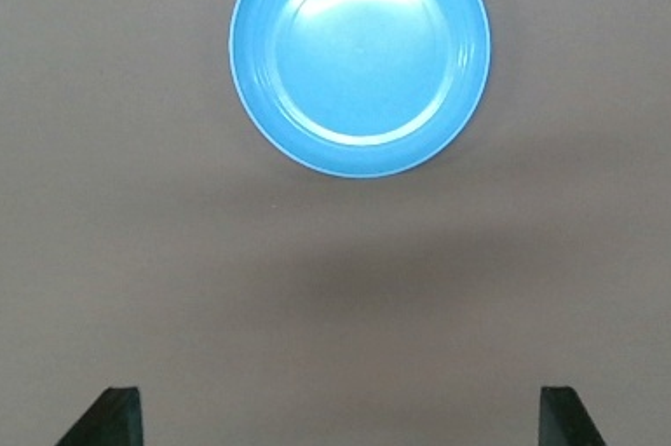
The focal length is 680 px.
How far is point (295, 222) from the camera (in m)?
0.558
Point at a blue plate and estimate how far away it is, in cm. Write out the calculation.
Location: (358, 39)
Edges: (230, 46), (488, 46)
Apparent size = 488 − 230 = 258 px
Actual size ≈ 19.7 cm
Depth = focal length × actual size ÷ apparent size = 680 × 19.7 ÷ 258 = 51.9 cm
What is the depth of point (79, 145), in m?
0.550
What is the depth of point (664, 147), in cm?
54.4
